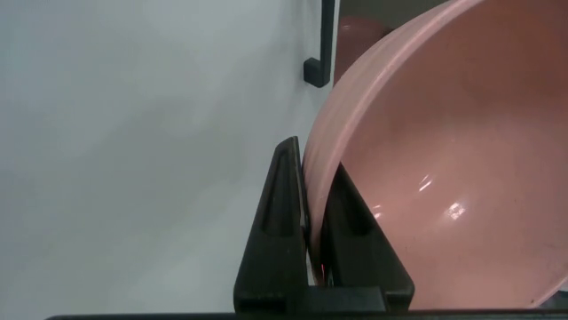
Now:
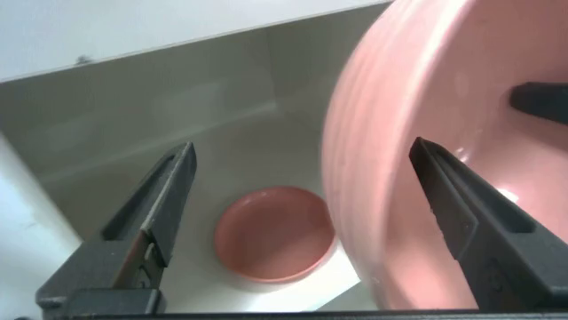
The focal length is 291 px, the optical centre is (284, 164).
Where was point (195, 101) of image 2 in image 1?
out of view
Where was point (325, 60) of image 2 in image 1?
out of view
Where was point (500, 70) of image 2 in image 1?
out of view
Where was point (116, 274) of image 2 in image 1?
on the gripper
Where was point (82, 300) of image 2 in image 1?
on the gripper
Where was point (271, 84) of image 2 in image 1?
out of view
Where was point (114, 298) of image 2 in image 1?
on the gripper
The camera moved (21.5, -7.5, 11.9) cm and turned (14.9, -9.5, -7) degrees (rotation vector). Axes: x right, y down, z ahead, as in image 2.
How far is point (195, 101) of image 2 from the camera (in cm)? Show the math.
In image 1: out of view, so can't triangulate
Estimated depth ≈ 62.0 cm
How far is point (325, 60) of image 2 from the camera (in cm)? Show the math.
In image 1: out of view, so can't triangulate
Estimated depth ≈ 52.9 cm
